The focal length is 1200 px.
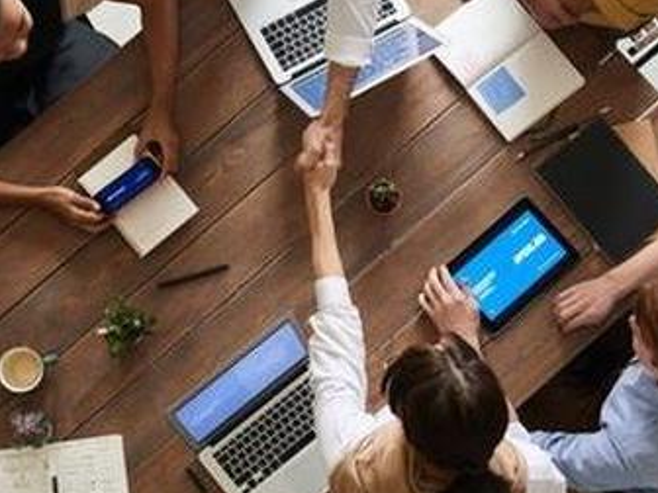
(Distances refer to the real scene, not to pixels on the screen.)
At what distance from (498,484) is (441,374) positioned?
21 centimetres

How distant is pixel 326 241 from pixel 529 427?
0.71 m

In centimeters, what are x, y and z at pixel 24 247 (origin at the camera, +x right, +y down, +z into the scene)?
(-64, 0, 245)

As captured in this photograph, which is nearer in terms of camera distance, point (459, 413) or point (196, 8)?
point (459, 413)

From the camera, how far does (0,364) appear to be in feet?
7.73

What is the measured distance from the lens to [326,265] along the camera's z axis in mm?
2381

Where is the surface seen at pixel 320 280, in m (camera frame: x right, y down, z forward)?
(-0.02, 0.07, 2.36)

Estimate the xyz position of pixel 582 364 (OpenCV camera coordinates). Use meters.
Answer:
(0.56, 0.27, 2.77)

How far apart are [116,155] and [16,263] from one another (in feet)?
1.02

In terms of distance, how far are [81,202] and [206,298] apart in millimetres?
331

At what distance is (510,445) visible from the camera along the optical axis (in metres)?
2.16

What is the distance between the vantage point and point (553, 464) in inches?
92.1

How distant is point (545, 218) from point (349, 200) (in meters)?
0.40

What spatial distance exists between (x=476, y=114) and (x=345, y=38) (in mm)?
337

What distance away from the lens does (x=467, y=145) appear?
2.56 metres

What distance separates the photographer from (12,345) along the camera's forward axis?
2.39 m

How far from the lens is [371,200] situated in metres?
2.49

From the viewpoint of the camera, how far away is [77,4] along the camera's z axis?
2.63 metres

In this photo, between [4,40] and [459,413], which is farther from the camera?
[4,40]

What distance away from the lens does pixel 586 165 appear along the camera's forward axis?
254 centimetres
